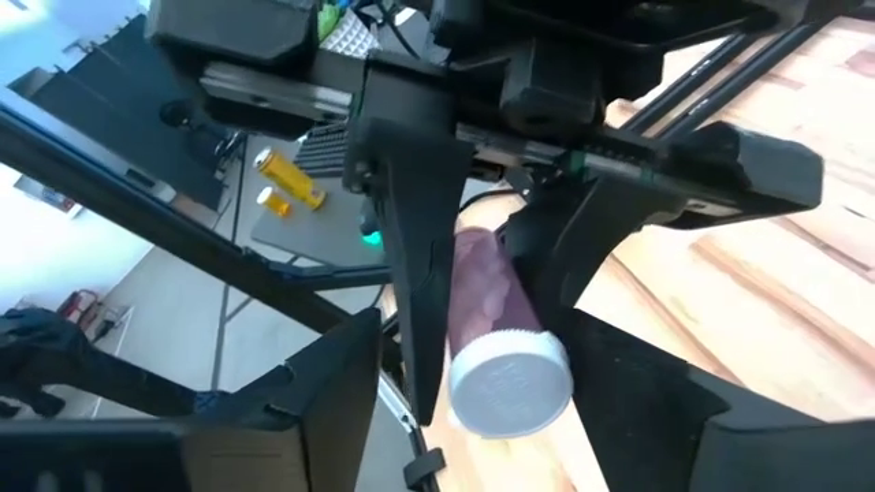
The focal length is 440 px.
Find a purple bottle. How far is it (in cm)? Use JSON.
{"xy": [512, 384], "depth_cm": 9.4}
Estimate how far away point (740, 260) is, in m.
0.454
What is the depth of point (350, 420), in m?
0.079
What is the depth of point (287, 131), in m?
0.142
